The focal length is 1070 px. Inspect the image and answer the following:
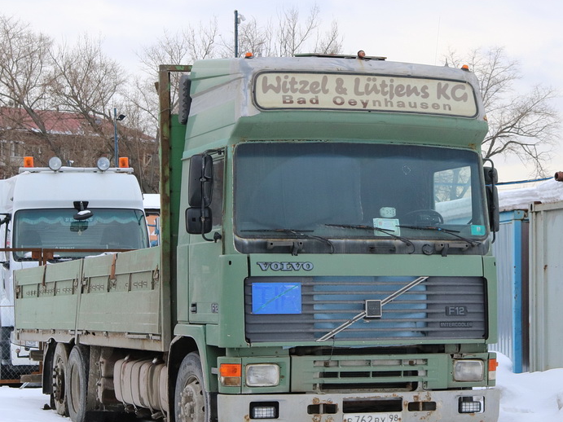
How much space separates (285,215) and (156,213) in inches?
1066

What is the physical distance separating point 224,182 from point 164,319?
1.67 meters

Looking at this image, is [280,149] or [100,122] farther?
[100,122]

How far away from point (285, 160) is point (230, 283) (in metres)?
1.08

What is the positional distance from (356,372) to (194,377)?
143 cm

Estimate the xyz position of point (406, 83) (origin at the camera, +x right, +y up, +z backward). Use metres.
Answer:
(1.03, 1.05, -8.78)

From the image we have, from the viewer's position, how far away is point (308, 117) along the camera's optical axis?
8.43 meters

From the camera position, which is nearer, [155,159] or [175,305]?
[175,305]

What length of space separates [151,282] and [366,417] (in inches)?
97.7

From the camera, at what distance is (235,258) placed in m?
8.10

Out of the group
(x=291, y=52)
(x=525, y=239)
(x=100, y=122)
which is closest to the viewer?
(x=525, y=239)

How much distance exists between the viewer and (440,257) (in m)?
8.45

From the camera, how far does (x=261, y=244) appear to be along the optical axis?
8130 mm

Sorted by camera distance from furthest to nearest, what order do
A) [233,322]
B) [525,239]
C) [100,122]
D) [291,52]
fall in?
[100,122], [291,52], [525,239], [233,322]

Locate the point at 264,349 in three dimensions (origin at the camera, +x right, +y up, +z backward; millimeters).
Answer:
(-131, -1067, -8216)

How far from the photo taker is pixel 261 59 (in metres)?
8.62

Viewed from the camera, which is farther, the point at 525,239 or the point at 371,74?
the point at 525,239

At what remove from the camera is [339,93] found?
8.59 meters

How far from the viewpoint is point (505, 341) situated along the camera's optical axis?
1415 centimetres

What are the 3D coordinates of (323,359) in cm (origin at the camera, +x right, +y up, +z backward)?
(33, -115, -827)

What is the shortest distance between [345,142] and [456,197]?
1.04 metres

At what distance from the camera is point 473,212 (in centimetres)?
870

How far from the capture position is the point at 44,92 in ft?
182
